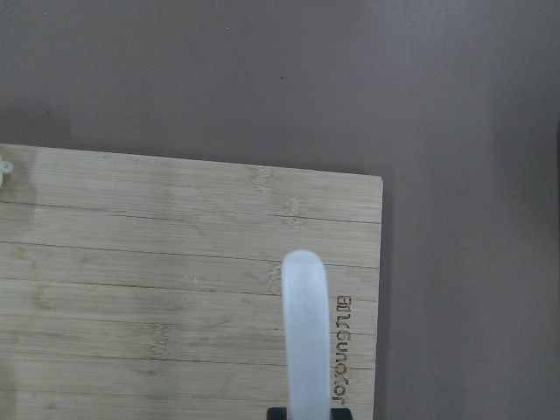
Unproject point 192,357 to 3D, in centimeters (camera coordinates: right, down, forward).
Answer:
(-5.7, 9.4, 26.3)

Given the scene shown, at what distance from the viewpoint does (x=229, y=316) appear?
0.267m

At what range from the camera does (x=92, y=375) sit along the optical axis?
0.256 m

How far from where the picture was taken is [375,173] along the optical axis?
0.302 meters

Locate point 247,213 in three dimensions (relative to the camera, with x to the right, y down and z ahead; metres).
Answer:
(-0.023, 0.001, 0.275)

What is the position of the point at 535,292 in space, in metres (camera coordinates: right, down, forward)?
(0.192, 0.060, 0.305)

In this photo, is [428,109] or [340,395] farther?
[428,109]

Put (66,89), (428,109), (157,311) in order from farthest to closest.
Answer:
(428,109) → (66,89) → (157,311)

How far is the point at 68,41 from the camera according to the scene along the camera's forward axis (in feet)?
0.946

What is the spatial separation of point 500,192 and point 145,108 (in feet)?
0.889

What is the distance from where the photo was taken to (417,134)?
308 mm

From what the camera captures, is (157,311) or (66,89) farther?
(66,89)

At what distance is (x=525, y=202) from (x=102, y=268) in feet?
1.013

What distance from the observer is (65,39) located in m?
0.288

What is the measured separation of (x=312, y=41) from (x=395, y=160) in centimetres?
10.9

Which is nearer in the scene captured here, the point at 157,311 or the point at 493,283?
the point at 157,311

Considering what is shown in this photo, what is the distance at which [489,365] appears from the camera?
0.973 ft

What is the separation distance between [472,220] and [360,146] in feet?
0.330

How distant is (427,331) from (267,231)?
0.452ft

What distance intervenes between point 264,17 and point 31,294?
0.250 meters

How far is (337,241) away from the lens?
0.280m

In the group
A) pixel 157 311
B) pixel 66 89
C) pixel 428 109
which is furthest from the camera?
pixel 428 109

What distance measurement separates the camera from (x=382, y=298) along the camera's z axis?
0.293m
